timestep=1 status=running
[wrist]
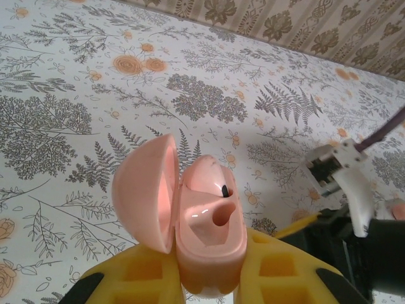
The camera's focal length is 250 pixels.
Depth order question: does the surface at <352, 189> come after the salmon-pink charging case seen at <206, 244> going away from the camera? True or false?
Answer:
true
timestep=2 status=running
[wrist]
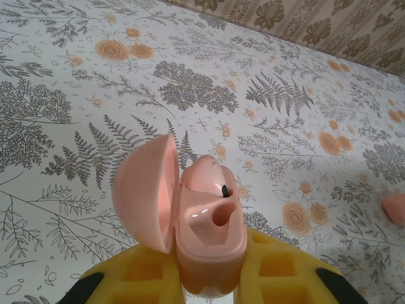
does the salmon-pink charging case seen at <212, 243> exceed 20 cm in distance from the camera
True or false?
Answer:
false
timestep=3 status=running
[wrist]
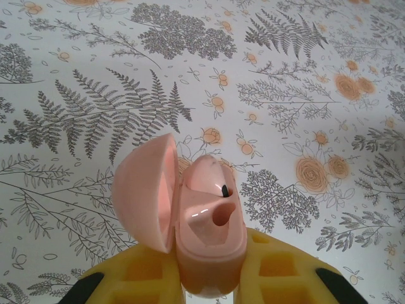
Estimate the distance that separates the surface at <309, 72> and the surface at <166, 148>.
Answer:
around 32.7 cm
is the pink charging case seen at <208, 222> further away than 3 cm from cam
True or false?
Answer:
true
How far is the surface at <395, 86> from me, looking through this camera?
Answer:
around 39.5 cm
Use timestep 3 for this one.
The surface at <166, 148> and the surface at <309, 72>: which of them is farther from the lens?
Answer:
the surface at <309, 72>
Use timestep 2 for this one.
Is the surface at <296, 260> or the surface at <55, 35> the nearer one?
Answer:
the surface at <296, 260>
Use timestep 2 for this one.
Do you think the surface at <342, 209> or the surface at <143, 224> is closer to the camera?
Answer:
the surface at <143, 224>
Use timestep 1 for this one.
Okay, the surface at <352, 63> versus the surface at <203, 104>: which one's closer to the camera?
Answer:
the surface at <203, 104>
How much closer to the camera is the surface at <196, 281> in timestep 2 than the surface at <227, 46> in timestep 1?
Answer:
40.6 cm
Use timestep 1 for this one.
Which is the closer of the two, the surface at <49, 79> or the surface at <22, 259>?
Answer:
the surface at <22, 259>
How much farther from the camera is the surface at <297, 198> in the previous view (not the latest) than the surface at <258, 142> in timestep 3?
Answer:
6.5 cm
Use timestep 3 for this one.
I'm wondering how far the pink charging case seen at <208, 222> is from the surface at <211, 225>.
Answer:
around 0.1 cm
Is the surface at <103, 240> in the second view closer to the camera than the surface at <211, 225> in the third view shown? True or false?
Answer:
false
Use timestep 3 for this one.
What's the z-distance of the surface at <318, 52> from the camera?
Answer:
around 37.1 cm
